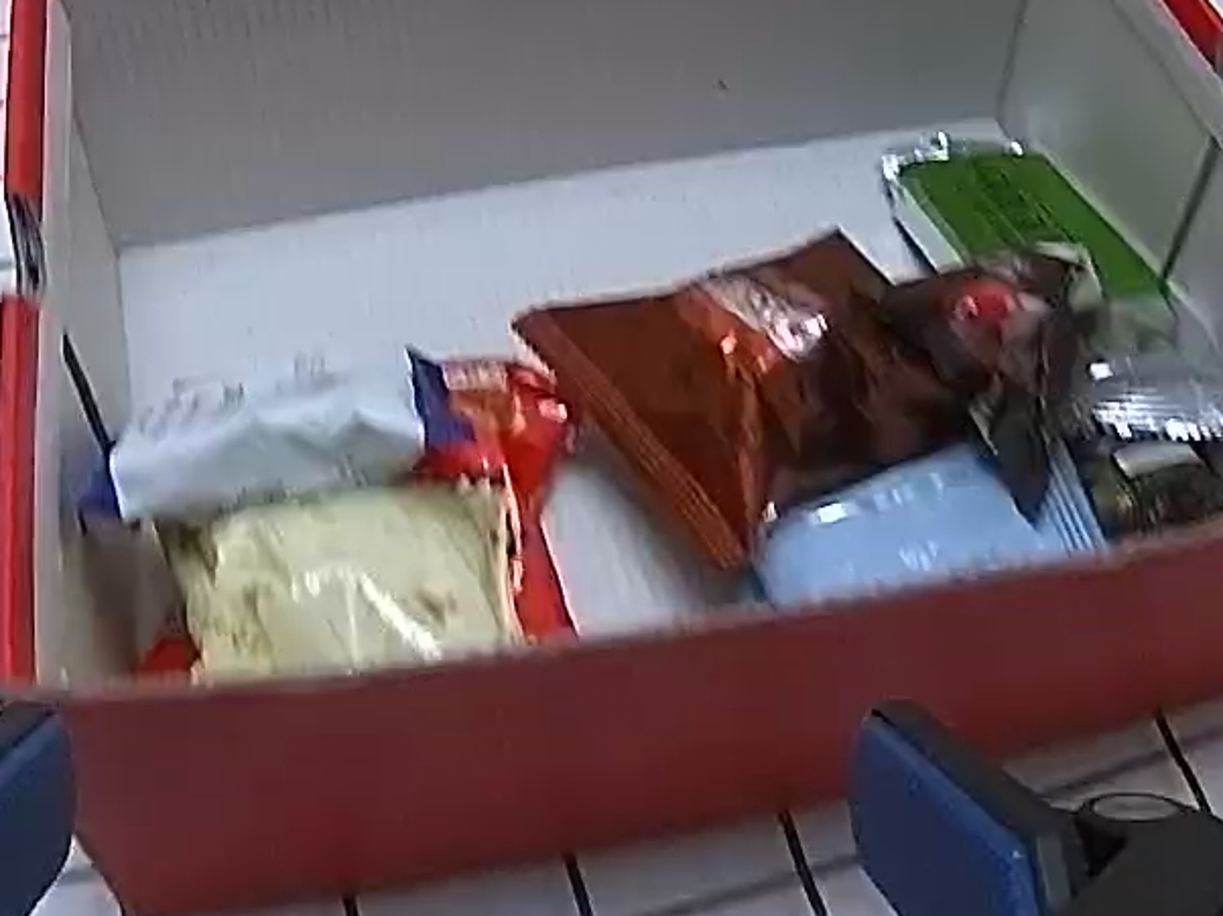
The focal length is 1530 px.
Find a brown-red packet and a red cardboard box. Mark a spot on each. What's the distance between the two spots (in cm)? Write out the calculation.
Brown-red packet: pixel (746, 390), depth ≈ 32.8 cm
Red cardboard box: pixel (407, 106), depth ≈ 41.5 cm
Gap in the image plane ≈ 10.9 cm
Depth gap = 41.5 − 32.8 = 8.7 cm
Distance = √(gap in the image plane² + depth gap²) = √(10.9² + 8.7²) = 13.9 cm
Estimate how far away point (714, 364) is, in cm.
33.4
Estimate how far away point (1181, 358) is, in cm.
34.0
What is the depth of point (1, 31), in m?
0.50
